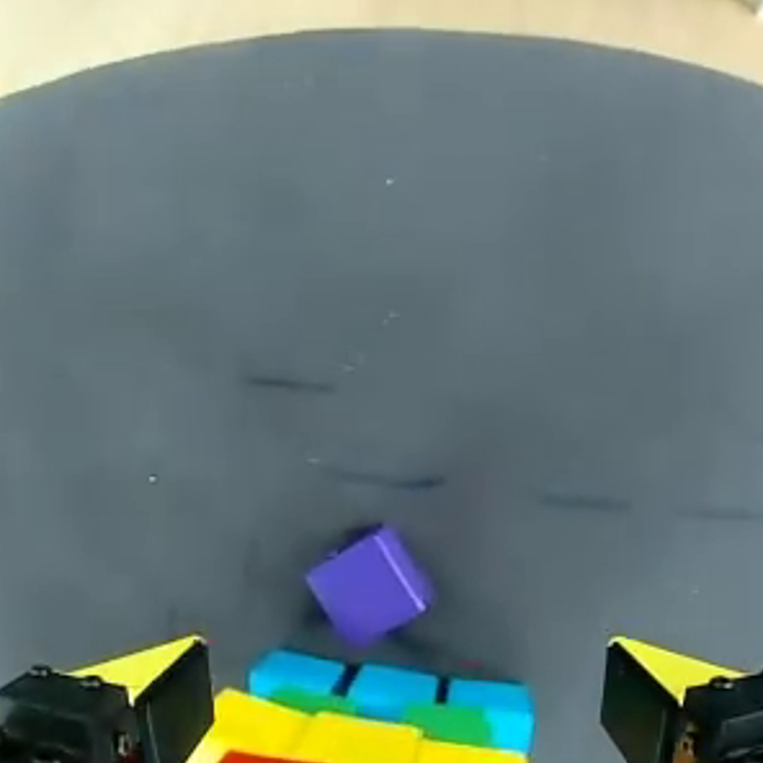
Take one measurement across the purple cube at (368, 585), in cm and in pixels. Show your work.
Actual size ≈ 3.1 cm
Endpoints: (344, 548), (396, 627)
Apparent size = √((396 − 344)² + (627 − 548)²) = 95 px
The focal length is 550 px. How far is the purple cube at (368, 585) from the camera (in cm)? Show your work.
Distance from the camera = focal length × actual size ÷ apparent size = 550 × 3.1 ÷ 95 = 17.9 cm
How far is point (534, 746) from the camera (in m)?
0.194
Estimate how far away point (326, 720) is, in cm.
14.7
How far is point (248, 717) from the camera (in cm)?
14.0
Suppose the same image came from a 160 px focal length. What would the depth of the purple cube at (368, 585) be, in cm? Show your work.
Distance from the camera = focal length × actual size ÷ apparent size = 160 × 3.1 ÷ 95 = 5.2 cm
